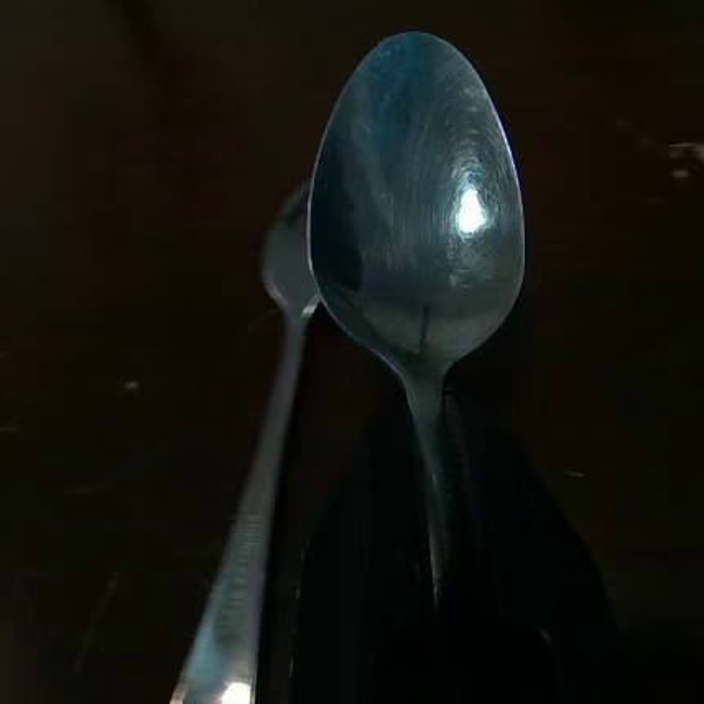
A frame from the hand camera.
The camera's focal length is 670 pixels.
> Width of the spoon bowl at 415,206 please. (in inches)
roughly 1.6 in
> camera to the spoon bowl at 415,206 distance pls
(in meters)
roughly 0.119 m
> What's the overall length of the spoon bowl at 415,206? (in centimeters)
roughly 6.3 cm
